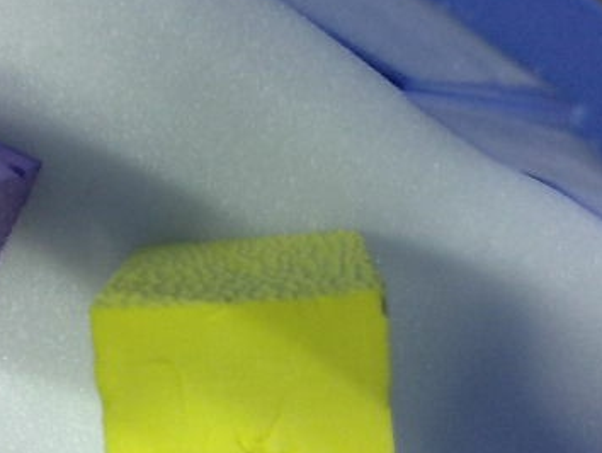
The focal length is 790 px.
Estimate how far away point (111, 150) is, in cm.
21.0
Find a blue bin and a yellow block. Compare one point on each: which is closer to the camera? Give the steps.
Blue bin: pixel (560, 87), depth: about 9.9 cm
Yellow block: pixel (244, 349), depth: about 15.4 cm
Depths: 9.9 < 15.4
Answer: blue bin
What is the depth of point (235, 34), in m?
0.202
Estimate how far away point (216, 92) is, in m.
0.206
